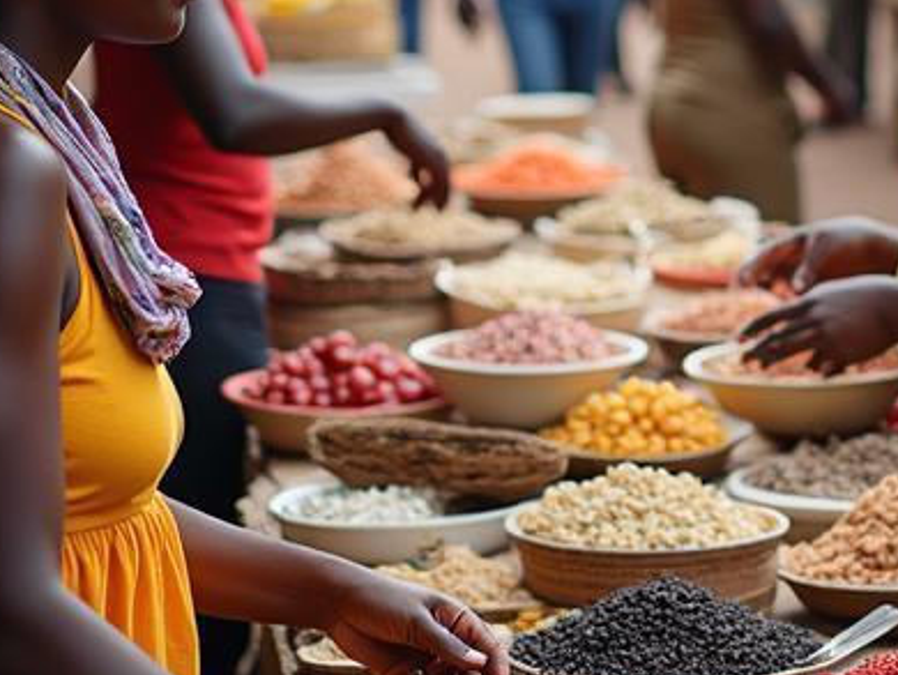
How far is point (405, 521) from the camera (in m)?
4.105
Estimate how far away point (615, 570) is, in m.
3.756
